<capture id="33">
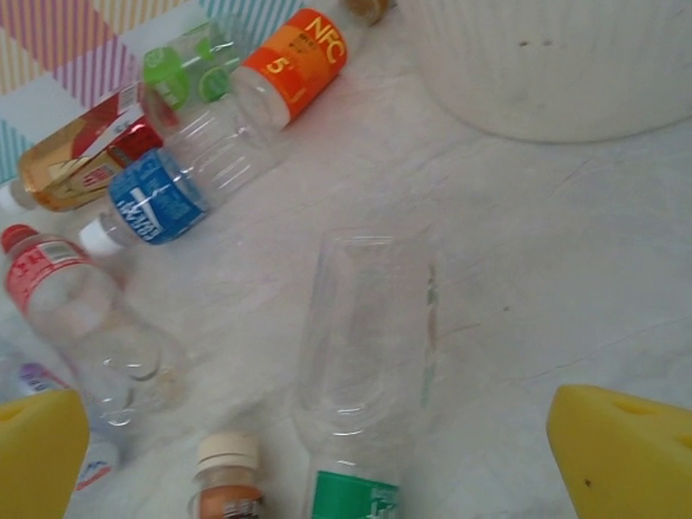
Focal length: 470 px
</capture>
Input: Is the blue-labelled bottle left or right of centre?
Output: left
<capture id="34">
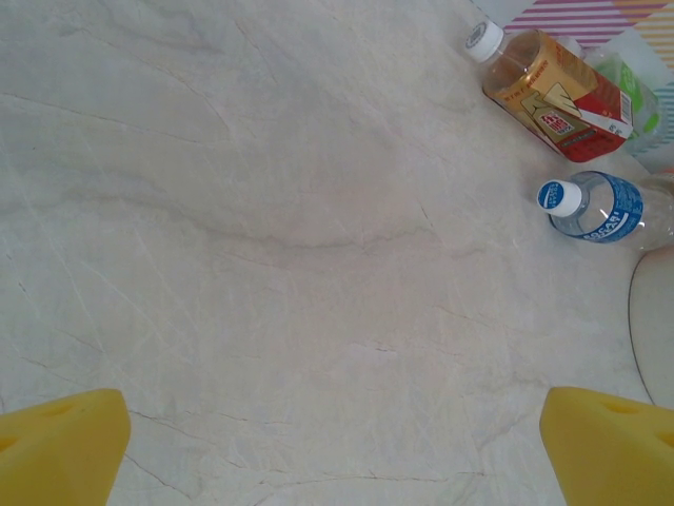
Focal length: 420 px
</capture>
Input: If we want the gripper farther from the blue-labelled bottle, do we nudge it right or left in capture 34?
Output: left
